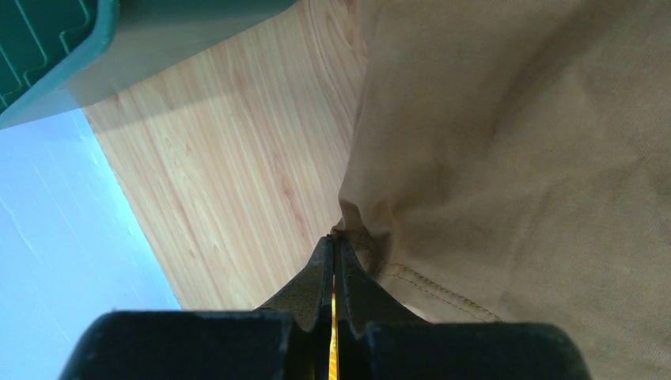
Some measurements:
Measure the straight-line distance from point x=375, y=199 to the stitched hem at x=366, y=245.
2.3cm.
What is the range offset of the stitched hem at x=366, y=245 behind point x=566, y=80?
5.9cm.
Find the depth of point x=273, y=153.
19.3cm.
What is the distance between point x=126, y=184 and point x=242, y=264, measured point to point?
17.2cm.
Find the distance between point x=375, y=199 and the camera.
15.0cm.
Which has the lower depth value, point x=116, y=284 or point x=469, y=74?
Point x=469, y=74.
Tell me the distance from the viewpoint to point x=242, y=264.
27.3cm.
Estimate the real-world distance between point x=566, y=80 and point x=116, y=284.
43.3cm.
